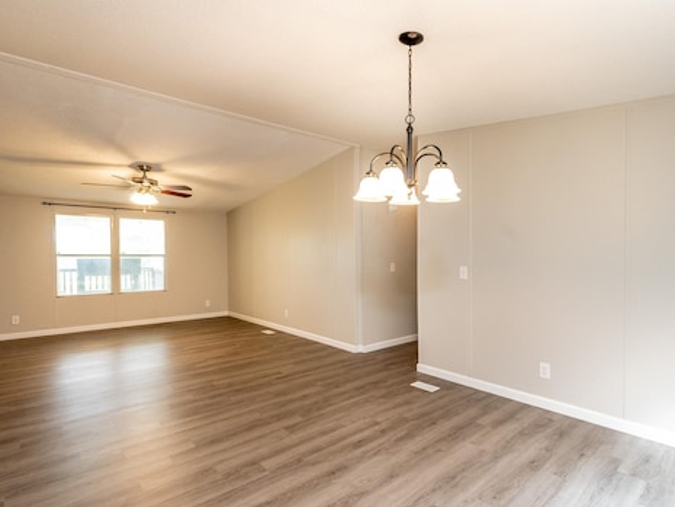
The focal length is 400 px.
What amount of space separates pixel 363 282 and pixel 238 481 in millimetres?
3209

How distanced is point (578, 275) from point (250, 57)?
9.97 feet

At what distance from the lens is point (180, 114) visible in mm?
3988

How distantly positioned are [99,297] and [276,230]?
323 centimetres

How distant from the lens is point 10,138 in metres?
4.26

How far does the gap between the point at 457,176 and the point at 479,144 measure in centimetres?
37

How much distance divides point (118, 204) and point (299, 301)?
3633 millimetres

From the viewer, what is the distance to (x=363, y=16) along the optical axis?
214 cm

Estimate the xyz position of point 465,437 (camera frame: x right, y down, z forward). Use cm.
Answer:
(97, 139, 295)

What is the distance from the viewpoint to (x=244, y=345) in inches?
233

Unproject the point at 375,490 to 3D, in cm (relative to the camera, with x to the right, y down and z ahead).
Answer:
(23, 140, 234)

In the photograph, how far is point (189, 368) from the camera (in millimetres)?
4822

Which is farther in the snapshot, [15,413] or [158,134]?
[158,134]

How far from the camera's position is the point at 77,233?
6973 mm

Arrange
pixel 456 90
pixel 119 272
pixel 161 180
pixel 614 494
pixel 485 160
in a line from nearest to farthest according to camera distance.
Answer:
pixel 614 494
pixel 456 90
pixel 485 160
pixel 161 180
pixel 119 272

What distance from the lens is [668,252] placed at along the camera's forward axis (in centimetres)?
282

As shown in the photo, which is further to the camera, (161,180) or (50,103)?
(161,180)

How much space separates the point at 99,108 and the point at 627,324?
15.7ft

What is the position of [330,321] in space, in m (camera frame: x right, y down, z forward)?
(-0.09, 0.98, 5.77)

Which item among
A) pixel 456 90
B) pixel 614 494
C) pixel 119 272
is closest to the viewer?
pixel 614 494

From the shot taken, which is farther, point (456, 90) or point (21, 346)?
point (21, 346)

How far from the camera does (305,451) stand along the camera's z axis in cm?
282

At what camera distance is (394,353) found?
5278 mm
